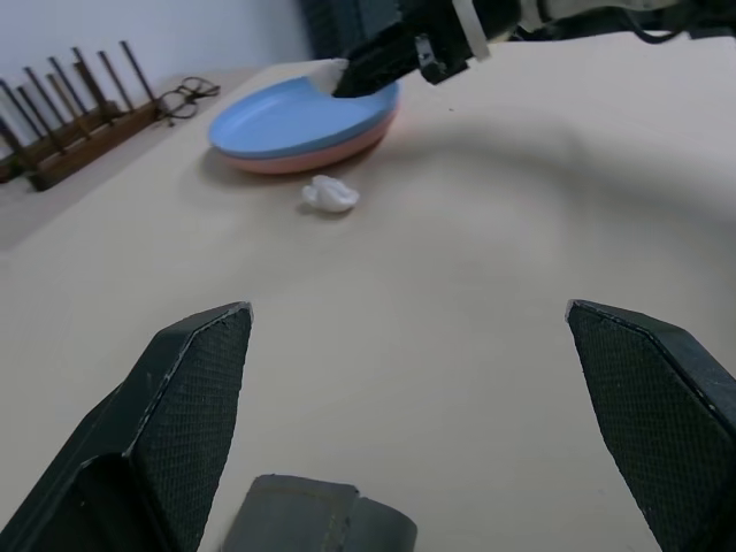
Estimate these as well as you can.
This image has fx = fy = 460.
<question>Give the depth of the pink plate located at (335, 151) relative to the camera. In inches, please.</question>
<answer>Approximately 15.1 inches.</answer>
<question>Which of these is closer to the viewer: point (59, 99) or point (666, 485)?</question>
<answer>Point (666, 485).</answer>
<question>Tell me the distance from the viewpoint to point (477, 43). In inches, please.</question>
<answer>Approximately 11.5 inches.</answer>
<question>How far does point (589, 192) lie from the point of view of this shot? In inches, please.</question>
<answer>11.8 inches from the camera.</answer>
